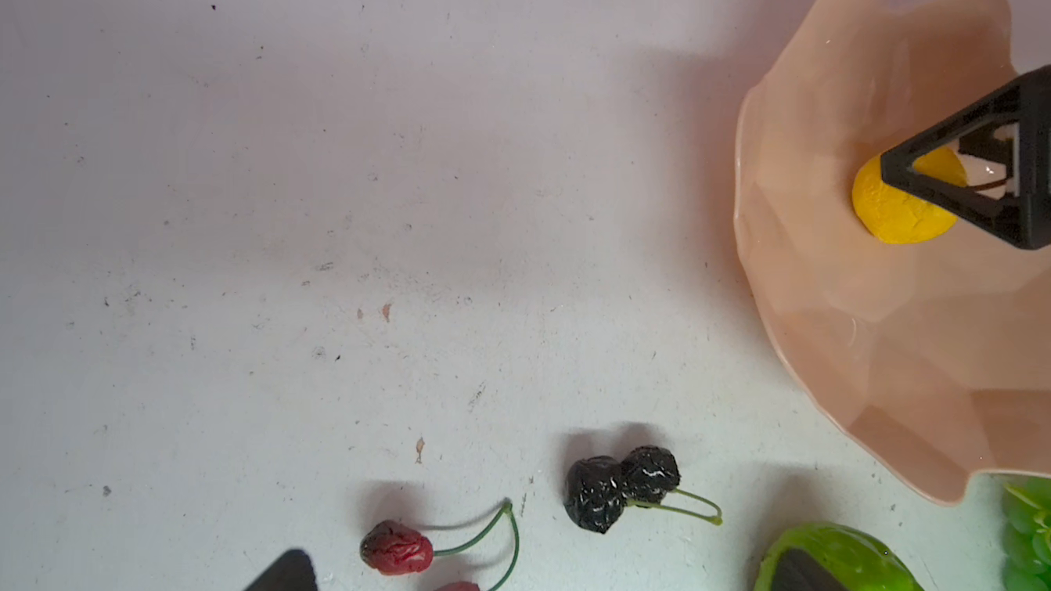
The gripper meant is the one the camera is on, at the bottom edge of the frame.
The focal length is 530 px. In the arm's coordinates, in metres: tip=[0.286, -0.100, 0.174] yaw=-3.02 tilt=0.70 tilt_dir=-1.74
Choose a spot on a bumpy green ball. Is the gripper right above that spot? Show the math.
Bumpy green ball: at (869, 580)
Spot straight below the gripper: (454, 470)
Gap right in the picture ~ 0.174 m
Gap up in the picture ~ -0.040 m
Picture right, in the arm's axes = (cos(yaw), sin(yaw)) = (cos(-3.02), sin(-3.02)) = (-0.993, -0.121)
Picture up, in the arm's axes = (-sin(yaw), cos(yaw)) = (0.121, -0.993)
Move = gap right * picture right + gap up * picture up = 0.174 * (-0.993, -0.121) + (-0.040) * (0.121, -0.993) = (-0.178, 0.019) m
New position = tip + move = (0.286, -0.100) + (-0.178, 0.019) = (0.108, -0.081) m
Distance to move = sqrt((-0.178)**2 + 0.019**2) = 0.179 m
Lined up (within 0.02 m)? 0.179 >= 0.02, so no
